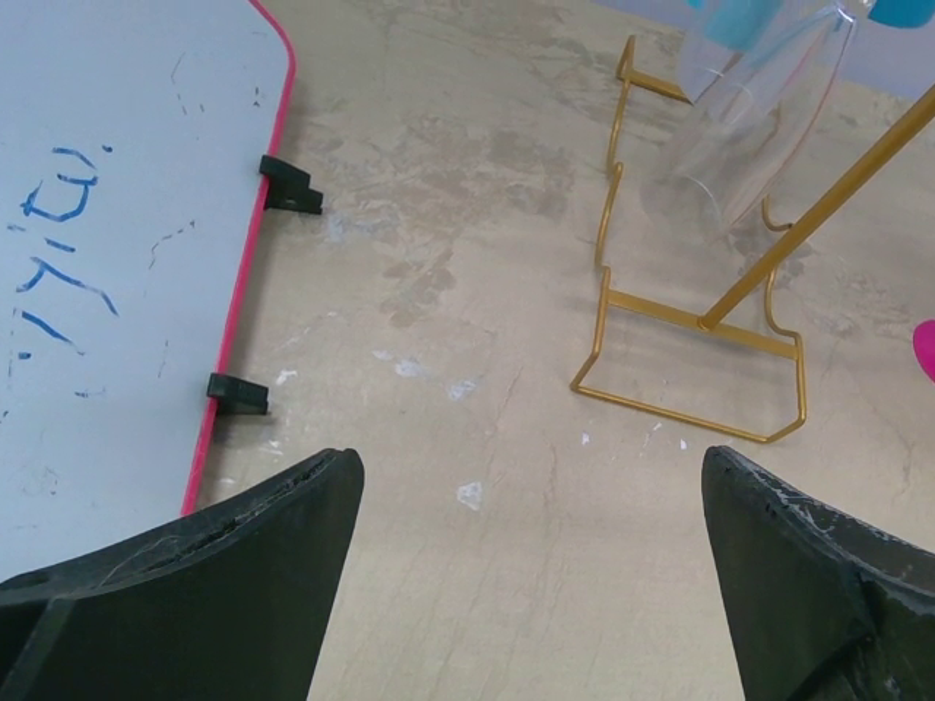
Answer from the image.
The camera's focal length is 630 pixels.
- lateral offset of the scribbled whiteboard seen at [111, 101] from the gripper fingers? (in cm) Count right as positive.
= -21.8
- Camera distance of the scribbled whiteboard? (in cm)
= 31.1
